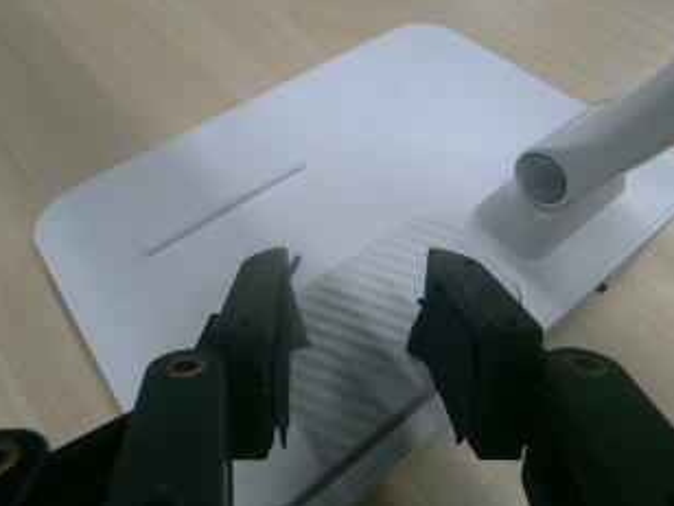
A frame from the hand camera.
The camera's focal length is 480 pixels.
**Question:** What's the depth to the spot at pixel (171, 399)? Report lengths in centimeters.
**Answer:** 6.1

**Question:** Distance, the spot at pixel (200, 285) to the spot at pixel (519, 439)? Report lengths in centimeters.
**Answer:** 8.2

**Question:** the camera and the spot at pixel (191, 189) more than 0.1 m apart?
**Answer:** Yes.

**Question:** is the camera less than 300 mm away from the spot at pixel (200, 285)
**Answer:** Yes.

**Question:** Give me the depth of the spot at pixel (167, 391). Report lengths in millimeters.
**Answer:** 63

